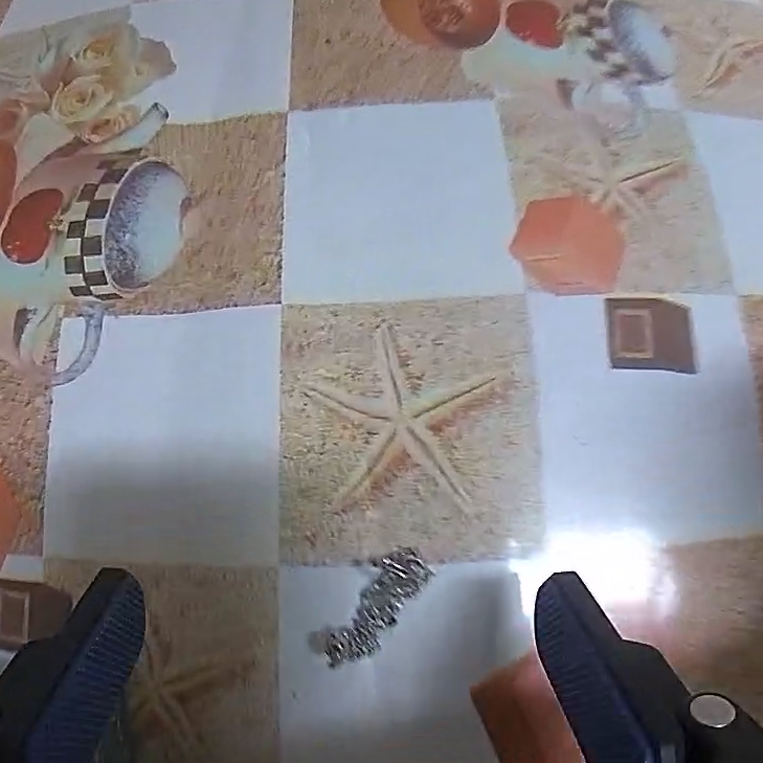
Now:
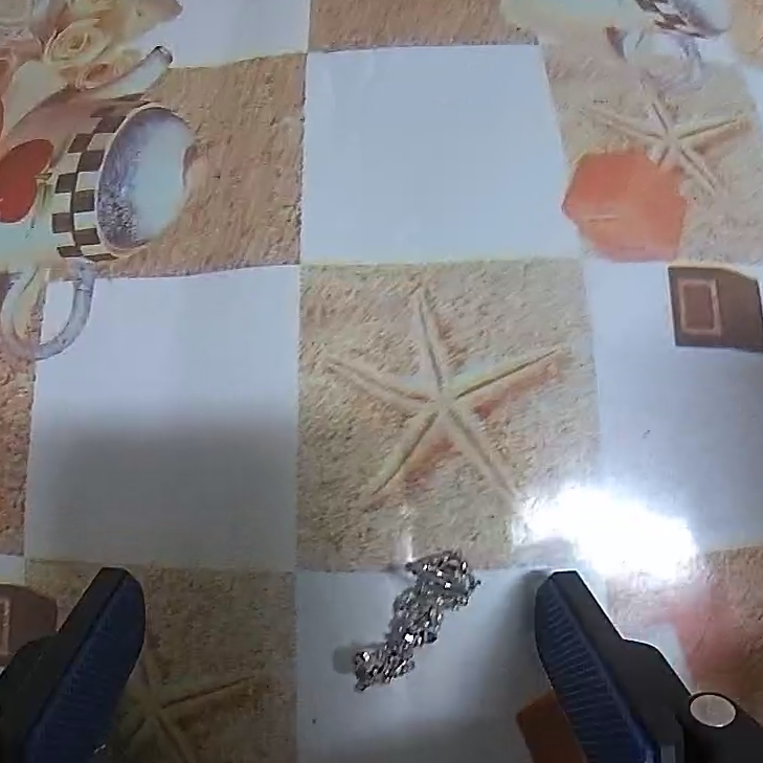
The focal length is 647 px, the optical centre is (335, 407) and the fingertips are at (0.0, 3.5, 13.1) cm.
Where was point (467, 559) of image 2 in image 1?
[423, 554]
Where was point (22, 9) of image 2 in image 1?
[29, 63]
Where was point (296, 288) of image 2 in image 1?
[278, 324]
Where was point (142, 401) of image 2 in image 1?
[144, 423]
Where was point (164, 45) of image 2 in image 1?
[161, 102]
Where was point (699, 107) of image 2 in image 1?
[640, 152]
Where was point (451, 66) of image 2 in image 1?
[415, 122]
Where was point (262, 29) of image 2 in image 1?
[247, 87]
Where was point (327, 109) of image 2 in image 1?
[305, 165]
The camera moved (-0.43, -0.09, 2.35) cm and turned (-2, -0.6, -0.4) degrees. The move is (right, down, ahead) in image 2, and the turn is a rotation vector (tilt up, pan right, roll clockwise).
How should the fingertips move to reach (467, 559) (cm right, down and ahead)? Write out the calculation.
Same point in image 1: (423, 554)
Lens distortion: small
Corrected for the turn = (423, 554) rotated by (2, 0.6, 0.4) degrees = (428, 531)
Shift in x = 428 - 467 = -39 px
Pixels from centre = 428 - 335 = 93 px
Depth = (focal length * move right - pixels from centre * move ahead) / shift = (647 * (-0.43) - 93 * 2.35) / (-39) = (-278.21 - 218.55) / (-39) = -496.76 / (-39) = 12.7 cm
Right of the camera: about 2.7 cm
Down from the camera: about 3.1 cm
Offset = (right, down, depth) - fingertips = (2.7, 3.1, 12.7) - (0.0, 3.5, 13.1) = (2.7, -0.4, -0.4) cm
Is that point where the fingertips would close? maybe
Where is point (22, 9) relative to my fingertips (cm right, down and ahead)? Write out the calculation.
Same point in image 1: (29, 63)
Lens distortion: too large to triangulate
Depth by eye: about 17.6 cm
Right of the camera: about -11.0 cm
Down from the camera: about -14.0 cm
Offset = (right, down, depth) - fingertips = (-11.0, -14.0, 17.6) - (0.0, 3.5, 13.1) = (-11.0, -17.5, 4.5) cm
Is that point where the fingertips would close? no
